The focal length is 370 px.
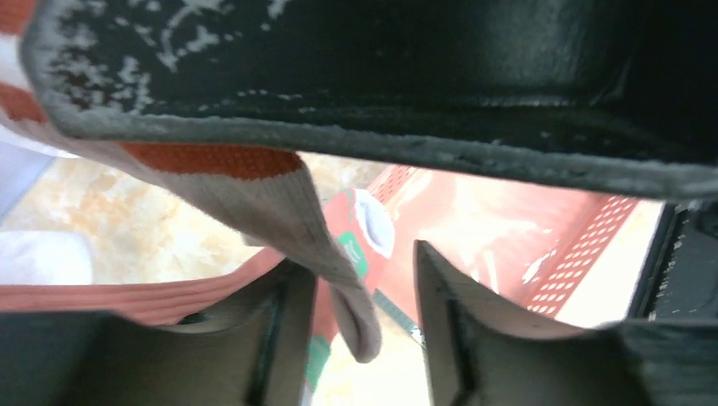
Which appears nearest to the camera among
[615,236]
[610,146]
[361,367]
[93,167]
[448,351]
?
[610,146]

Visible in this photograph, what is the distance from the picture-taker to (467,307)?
8.0 centimetres

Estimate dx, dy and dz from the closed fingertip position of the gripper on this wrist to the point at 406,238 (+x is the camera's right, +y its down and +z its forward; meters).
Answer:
(0.049, 0.021, 0.278)

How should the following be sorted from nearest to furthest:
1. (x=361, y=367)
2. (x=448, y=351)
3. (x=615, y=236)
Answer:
(x=448, y=351)
(x=615, y=236)
(x=361, y=367)

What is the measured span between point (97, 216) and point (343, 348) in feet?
1.126

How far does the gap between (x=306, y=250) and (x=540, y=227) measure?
402 mm

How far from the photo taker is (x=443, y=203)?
17.24 inches

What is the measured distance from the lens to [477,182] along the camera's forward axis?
0.444m

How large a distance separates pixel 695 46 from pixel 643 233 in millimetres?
490

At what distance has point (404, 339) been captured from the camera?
0.397 m

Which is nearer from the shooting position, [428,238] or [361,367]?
[361,367]

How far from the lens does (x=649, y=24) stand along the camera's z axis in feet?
0.124

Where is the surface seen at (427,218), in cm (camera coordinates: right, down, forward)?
(7.4, 1.8, 43.3)

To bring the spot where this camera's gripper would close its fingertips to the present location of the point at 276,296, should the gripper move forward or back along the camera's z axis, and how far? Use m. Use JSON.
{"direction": "back", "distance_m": 0.061}

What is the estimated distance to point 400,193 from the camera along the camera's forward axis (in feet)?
1.453

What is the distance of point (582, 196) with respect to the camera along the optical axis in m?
0.433

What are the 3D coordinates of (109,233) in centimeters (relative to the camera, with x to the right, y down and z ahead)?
(-31.2, 3.8, 44.2)

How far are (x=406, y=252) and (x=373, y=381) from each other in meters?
0.143

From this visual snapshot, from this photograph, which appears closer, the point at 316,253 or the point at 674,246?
the point at 316,253

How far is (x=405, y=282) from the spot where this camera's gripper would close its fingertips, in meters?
0.274

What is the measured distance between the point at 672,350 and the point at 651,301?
0.481 metres

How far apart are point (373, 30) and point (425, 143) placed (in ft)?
0.046

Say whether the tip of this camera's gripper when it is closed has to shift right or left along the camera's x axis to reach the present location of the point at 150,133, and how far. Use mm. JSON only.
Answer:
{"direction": "left", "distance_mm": 28}

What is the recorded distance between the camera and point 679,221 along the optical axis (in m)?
0.426

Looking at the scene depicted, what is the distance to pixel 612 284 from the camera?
1.336ft

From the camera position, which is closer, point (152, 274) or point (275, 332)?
point (275, 332)

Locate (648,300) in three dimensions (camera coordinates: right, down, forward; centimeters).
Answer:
(31.4, 10.8, 40.1)
